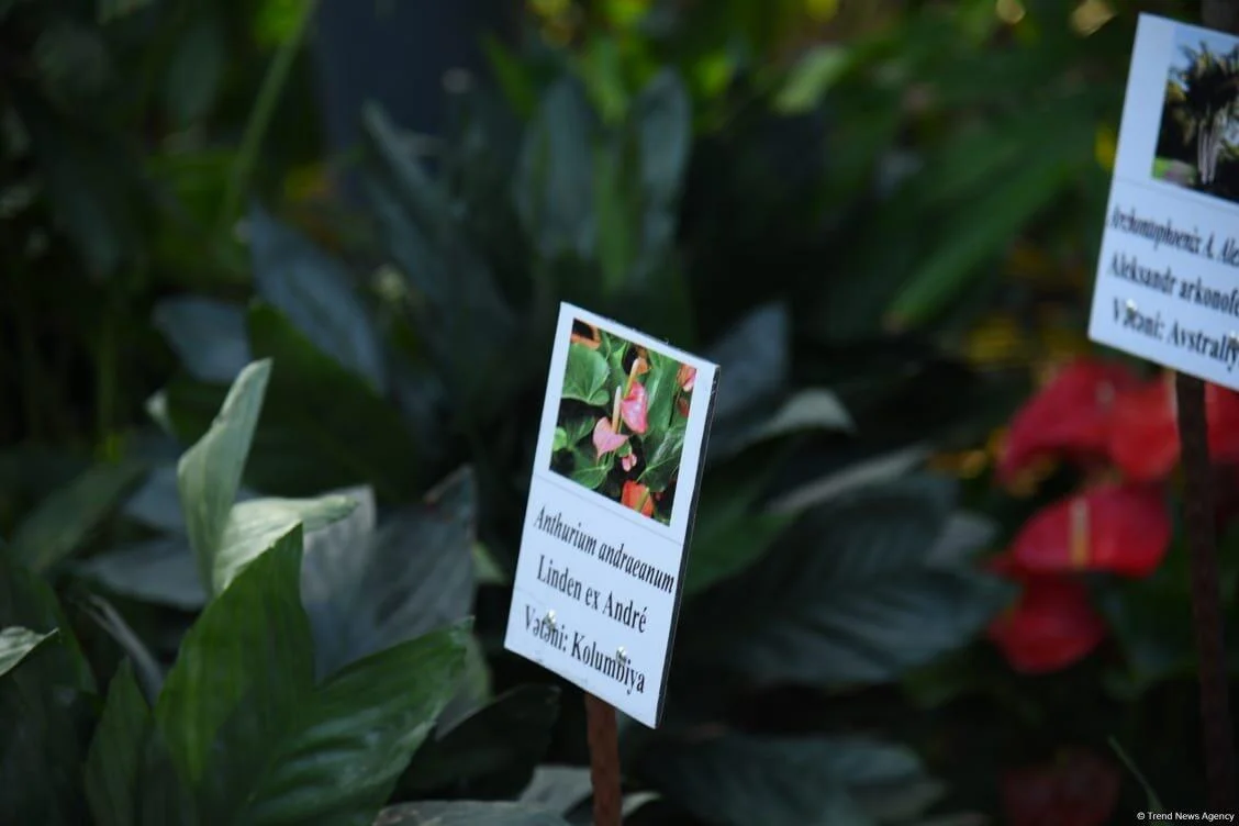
the red anthurium flower located at (x=1097, y=533) z distance from camera = 1.6 m
the laminated plant label card located at (x=612, y=509) span = 0.2 m
the laminated plant label card located at (x=612, y=509) depth (from camera) = 1.1 m
d(the red anthurium flower located at (x=1097, y=533), the laminated plant label card located at (x=612, y=509)) = 0.6 m
